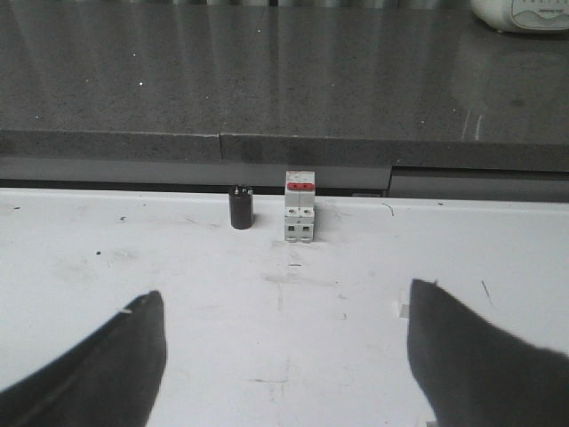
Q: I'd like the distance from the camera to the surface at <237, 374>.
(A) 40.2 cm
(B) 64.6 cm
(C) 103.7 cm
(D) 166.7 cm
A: A
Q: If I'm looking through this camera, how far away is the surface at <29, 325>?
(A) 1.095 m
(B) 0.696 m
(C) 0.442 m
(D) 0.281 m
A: C
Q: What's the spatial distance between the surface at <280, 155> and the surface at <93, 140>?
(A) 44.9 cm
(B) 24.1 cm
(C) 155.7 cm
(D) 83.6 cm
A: B
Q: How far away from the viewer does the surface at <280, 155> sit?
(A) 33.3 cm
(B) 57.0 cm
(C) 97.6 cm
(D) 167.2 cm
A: B
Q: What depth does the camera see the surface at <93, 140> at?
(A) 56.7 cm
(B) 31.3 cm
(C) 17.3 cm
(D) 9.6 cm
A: A
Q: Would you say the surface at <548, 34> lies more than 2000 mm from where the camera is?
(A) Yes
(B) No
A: B
